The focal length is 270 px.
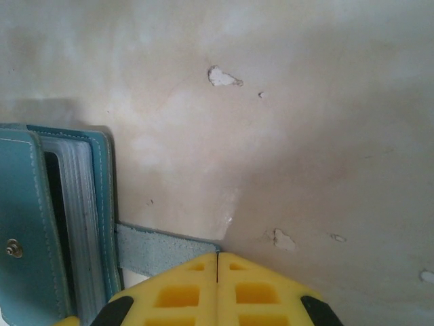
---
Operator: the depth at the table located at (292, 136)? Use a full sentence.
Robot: From where the picture was taken, the table located at (292, 136) is about 7.6 cm away.
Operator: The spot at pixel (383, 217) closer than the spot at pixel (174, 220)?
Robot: Yes
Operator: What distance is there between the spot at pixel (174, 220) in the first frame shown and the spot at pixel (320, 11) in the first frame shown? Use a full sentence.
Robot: The actual distance between the spot at pixel (174, 220) in the first frame shown and the spot at pixel (320, 11) in the first frame shown is close to 8.2 cm.
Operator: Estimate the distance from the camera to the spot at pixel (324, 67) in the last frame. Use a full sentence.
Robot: The spot at pixel (324, 67) in the last frame has a depth from the camera of 6.8 cm.
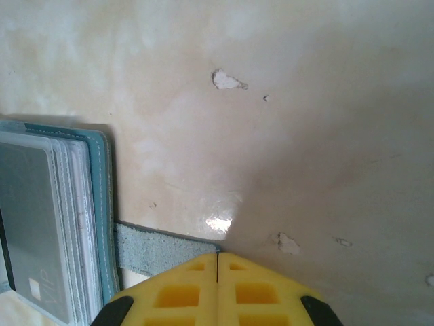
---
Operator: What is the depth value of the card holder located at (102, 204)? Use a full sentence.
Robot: The card holder located at (102, 204) has a depth from the camera of 11.0 cm.
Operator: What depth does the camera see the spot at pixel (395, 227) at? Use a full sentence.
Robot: In camera coordinates, the spot at pixel (395, 227) has a depth of 6.9 cm.
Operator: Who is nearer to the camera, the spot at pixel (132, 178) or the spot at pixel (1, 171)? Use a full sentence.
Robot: Checking the spot at pixel (132, 178) against the spot at pixel (1, 171), the one with less depth is the spot at pixel (132, 178).
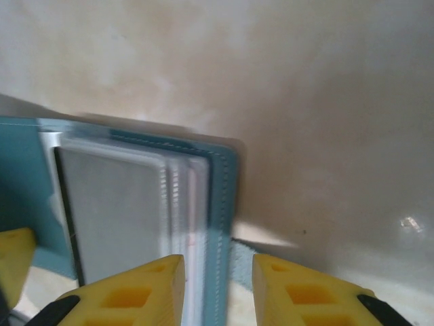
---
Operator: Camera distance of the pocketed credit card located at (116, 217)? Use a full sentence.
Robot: As far as I can tell, the pocketed credit card located at (116, 217) is 11.3 cm from the camera.
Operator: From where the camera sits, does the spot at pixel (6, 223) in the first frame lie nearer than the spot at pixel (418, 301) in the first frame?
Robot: No
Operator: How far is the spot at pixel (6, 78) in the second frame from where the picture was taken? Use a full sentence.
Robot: The z-distance from the camera to the spot at pixel (6, 78) in the second frame is 13.5 cm.
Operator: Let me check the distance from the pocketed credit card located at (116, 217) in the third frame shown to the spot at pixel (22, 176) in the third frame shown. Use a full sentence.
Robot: A straight line from the pocketed credit card located at (116, 217) in the third frame shown to the spot at pixel (22, 176) in the third frame shown would be 7.6 cm long.
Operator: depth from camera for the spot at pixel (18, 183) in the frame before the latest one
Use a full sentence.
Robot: The spot at pixel (18, 183) in the frame before the latest one lies at roughly 12.5 cm from the camera.
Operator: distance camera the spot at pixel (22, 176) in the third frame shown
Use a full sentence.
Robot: Seen from the camera, the spot at pixel (22, 176) in the third frame shown lies at a depth of 14.8 cm.
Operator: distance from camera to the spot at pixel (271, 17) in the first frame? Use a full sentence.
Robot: Seen from the camera, the spot at pixel (271, 17) in the first frame lies at a depth of 7.2 cm.
